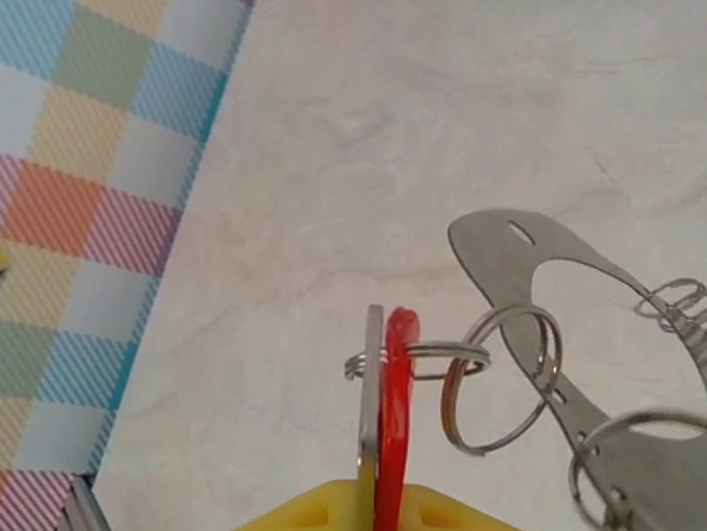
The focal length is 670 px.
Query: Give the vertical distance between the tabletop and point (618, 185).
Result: 0.0 inches.
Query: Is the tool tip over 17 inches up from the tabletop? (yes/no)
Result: No.
